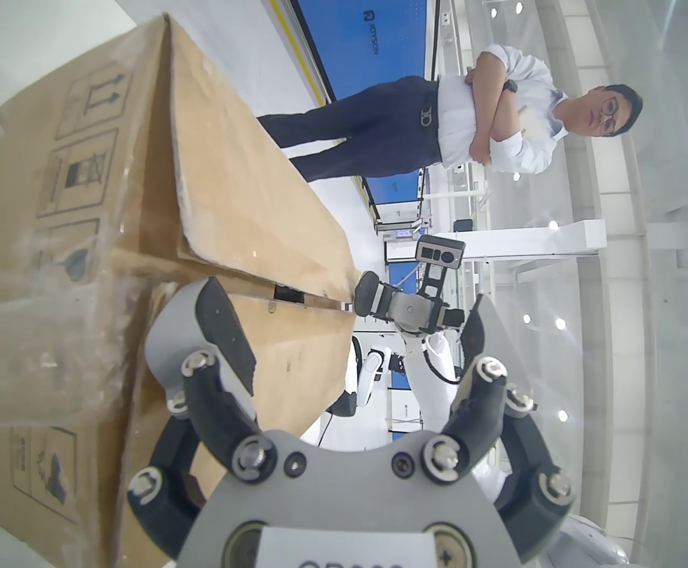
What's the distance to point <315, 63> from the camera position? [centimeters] I'd say 225.0 cm.
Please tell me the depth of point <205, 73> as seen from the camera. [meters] It's about 0.120 m away.
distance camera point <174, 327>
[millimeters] The depth is 84 mm.
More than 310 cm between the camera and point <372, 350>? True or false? False.
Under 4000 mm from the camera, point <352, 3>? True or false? True.
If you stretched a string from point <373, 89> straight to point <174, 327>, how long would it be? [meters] Approximately 1.197 m.
